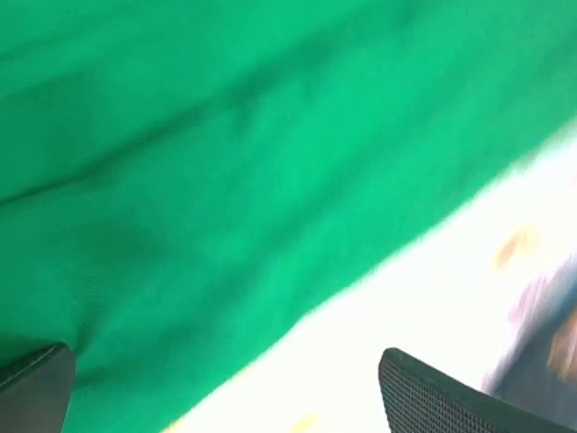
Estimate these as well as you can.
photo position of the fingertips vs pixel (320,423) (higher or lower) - higher
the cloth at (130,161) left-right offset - left: 22 mm
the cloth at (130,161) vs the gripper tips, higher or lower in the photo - higher
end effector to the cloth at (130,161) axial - 27 mm
